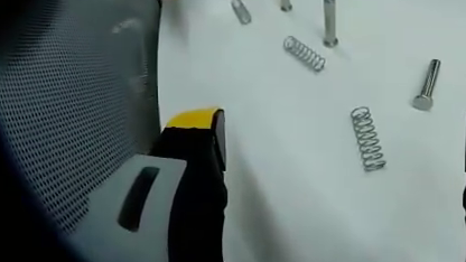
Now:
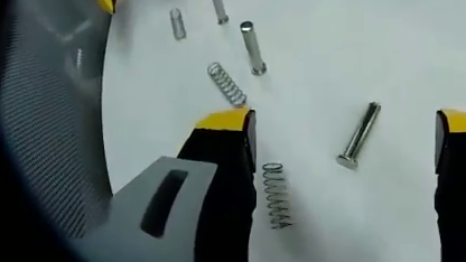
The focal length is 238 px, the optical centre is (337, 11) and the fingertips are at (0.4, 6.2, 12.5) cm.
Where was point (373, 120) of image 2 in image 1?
[437, 70]
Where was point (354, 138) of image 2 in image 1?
[427, 82]
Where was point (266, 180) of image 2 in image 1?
[357, 123]
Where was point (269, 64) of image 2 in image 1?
[338, 38]
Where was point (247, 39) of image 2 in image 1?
[327, 11]
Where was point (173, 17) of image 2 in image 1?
[234, 6]
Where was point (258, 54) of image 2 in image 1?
[333, 26]
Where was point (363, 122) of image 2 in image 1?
[430, 72]
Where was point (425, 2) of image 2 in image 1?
out of view
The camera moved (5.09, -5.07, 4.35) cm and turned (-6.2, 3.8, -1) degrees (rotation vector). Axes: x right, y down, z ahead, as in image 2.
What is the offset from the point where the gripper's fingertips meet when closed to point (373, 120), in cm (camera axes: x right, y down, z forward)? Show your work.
In image 1: (437, 70)
Lens distortion: significant, but it mostly cancels in the depth
Corrected for the turn = (437, 70) rotated by (6.2, -3.8, 1) degrees = (416, 44)
Shift in y = 44 - 120 = -76 px
Pixels from centre = 44 - 11 = 33 px
Depth = (focal length × move down - pixels from centre × move ahead) / shift = (238 × (-5.07) - 33 × 4.35) / (-76) = (-1206.66 - 143.55) / (-76) = -1350.21 / (-76) = 17.8 cm
Right of the camera ≈ 2.9 cm
Down from the camera ≈ 8.9 cm
From the fingertips = (right, down, depth) - fingertips = (2.9, 8.9, 17.8) - (0.4, 6.2, 12.5) = (2.5, 2.7, 5.3) cm
Is that point where the fingertips would close? no
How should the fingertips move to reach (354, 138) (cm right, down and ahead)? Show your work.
In image 1: (427, 82)
Lens distortion: too large to triangulate
Depth by eye ≈ 16.6 cm
Right of the camera ≈ 1.3 cm
Down from the camera ≈ 9.9 cm
From the fingertips = (right, down, depth) - fingertips = (1.3, 9.9, 16.6) - (0.4, 6.2, 12.5) = (0.9, 3.7, 4.1) cm
Is that point where the fingertips would close? no
